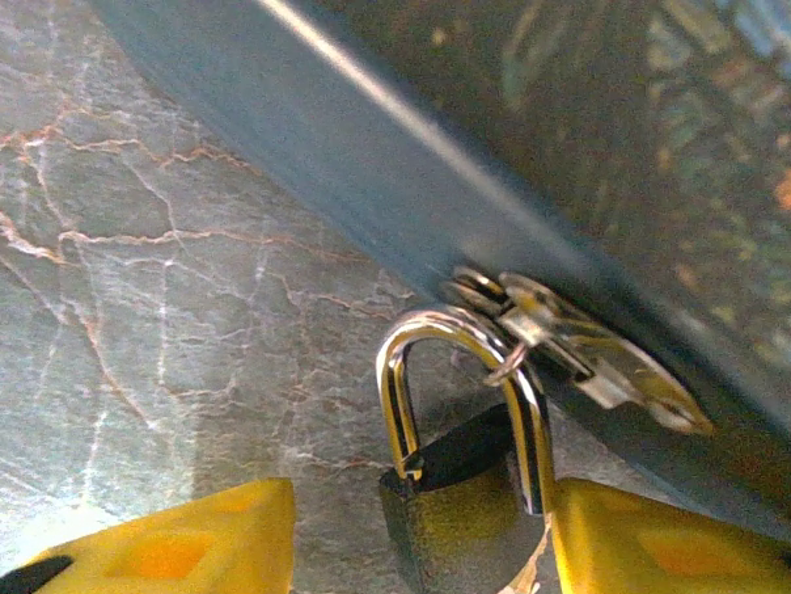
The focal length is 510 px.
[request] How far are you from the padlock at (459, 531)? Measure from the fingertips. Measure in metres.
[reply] 0.015
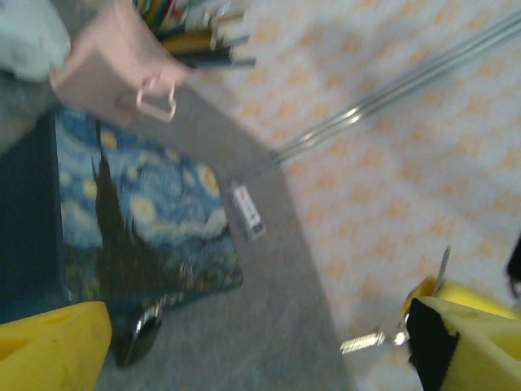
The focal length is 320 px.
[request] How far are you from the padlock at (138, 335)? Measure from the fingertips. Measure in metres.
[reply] 0.173
